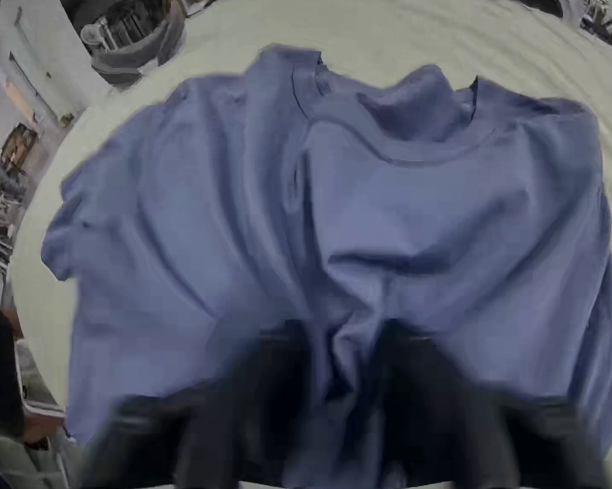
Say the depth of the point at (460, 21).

about 19.5 centimetres

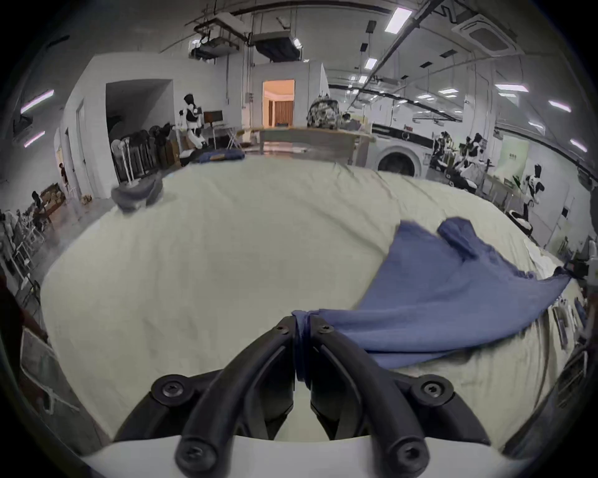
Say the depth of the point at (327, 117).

about 113.7 centimetres

